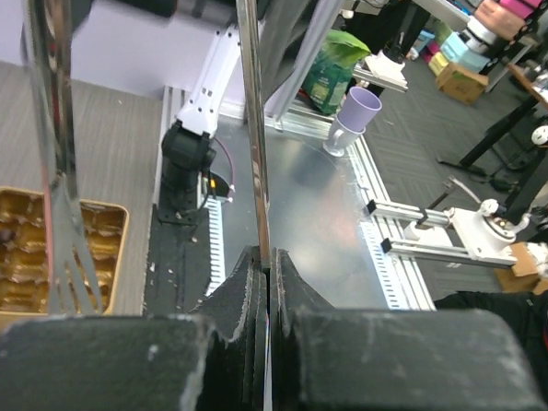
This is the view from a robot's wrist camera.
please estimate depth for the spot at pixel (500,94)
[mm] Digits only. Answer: 5651
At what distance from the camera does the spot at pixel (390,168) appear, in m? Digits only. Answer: 2.861
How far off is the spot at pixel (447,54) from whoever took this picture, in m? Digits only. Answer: 4.618
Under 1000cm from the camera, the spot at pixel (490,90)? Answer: yes
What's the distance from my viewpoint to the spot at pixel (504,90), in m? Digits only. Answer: 5.846
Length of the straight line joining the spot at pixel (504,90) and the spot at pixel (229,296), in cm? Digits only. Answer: 713.9
